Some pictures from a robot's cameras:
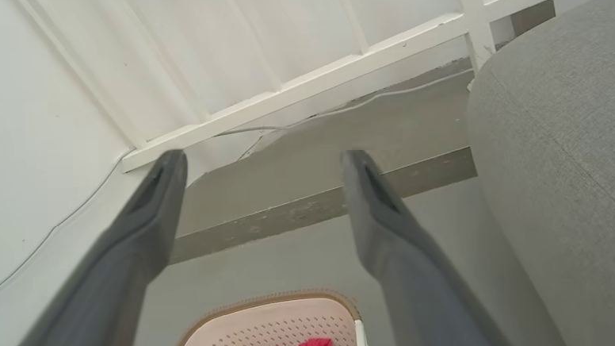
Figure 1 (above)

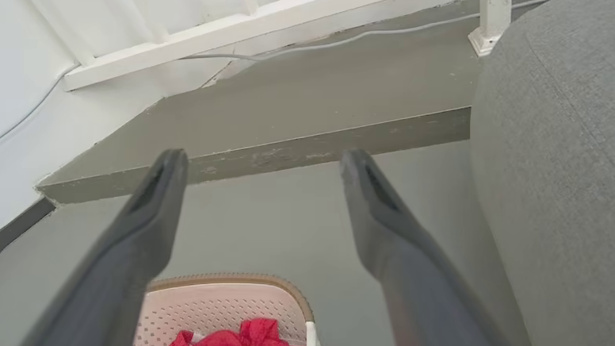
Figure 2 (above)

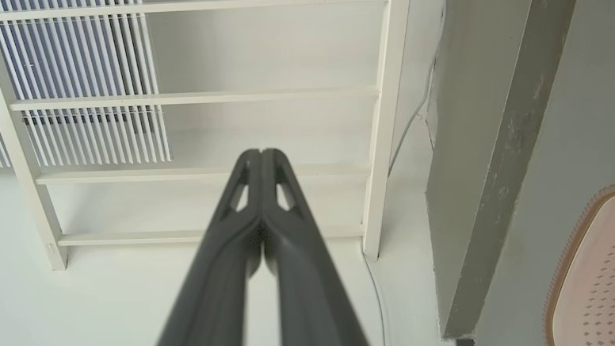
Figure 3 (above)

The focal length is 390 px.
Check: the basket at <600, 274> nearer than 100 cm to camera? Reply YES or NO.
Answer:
YES
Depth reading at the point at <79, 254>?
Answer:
Around 100.0 cm
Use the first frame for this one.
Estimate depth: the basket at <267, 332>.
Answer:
Around 57.2 cm
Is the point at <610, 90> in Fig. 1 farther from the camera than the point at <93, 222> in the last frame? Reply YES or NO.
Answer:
NO
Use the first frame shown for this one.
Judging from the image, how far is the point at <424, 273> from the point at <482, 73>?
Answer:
Around 45.6 cm
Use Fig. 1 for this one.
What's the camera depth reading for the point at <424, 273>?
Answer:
Around 7.6 cm
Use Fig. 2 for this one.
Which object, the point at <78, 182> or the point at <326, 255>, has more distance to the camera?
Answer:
The point at <78, 182>
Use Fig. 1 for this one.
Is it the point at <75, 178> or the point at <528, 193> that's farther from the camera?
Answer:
The point at <75, 178>
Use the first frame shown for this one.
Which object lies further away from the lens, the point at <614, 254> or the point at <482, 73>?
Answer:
The point at <482, 73>
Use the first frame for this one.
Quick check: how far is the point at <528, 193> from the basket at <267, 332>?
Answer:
Around 38.3 cm
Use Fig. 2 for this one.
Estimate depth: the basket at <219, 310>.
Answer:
Around 51.3 cm
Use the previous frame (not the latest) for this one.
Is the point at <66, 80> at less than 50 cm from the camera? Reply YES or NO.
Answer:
NO
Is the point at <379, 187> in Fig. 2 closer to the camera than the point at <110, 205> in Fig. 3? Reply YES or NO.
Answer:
YES
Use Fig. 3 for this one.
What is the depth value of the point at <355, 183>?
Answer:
Around 108.5 cm
